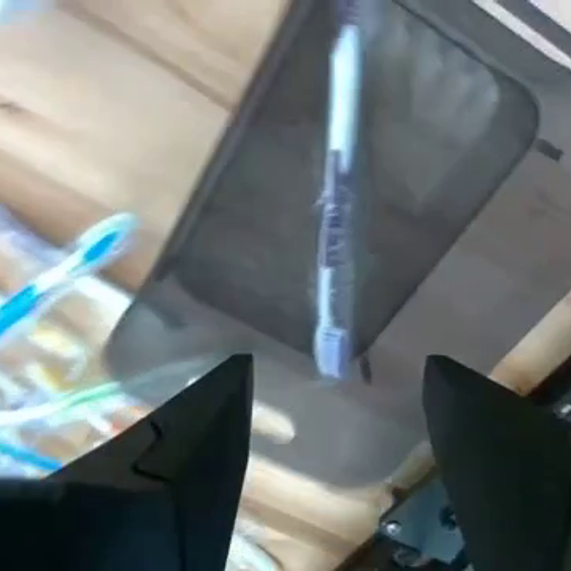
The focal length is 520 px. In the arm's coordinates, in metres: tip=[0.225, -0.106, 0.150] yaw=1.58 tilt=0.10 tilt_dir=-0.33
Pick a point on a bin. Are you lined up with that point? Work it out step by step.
Bin: pixel (419, 175)
Going straight down, the gripper lands at: (324, 183)
Error right in the image ~ 0.044 m
Error up in the image ~ 0.005 m
Image right, in the arm's axes = (cos(yaw), sin(yaw)) = (cos(1.58), sin(1.58)) = (-0.009, 1.000)
Image up, in the arm's axes = (-sin(yaw), cos(yaw)) = (-1.000, -0.009)
Move = error right * image right + error up * image up = 0.044 * (-0.009, 1.000) + 0.005 * (-1.000, -0.009) = (-0.005, 0.044) m
Target = tip + move = (0.225, -0.106) + (-0.005, 0.044) = (0.220, -0.062) m
Distance to move = sqrt((-0.005)**2 + 0.044**2) = 0.044 m
Lined up (within 0.02 m)? 0.044 >= 0.02, so no
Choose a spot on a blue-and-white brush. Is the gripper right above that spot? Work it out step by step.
Blue-and-white brush: pixel (332, 206)
Going straight down, the gripper lands at: (324, 183)
Error right in the image ~ 0.004 m
Error up in the image ~ -0.012 m
Image right, in the arm's axes = (cos(yaw), sin(yaw)) = (cos(1.58), sin(1.58)) = (-0.009, 1.000)
Image up, in the arm's axes = (-sin(yaw), cos(yaw)) = (-1.000, -0.009)
Move = error right * image right + error up * image up = 0.004 * (-0.009, 1.000) + (-0.012) * (-1.000, -0.009) = (0.012, 0.004) m
Target = tip + move = (0.225, -0.106) + (0.012, 0.004) = (0.237, -0.102) m
Distance to move = sqrt(0.012**2 + 0.004**2) = 0.013 m
Lined up (within 0.02 m)? 0.013 < 0.02, so yes
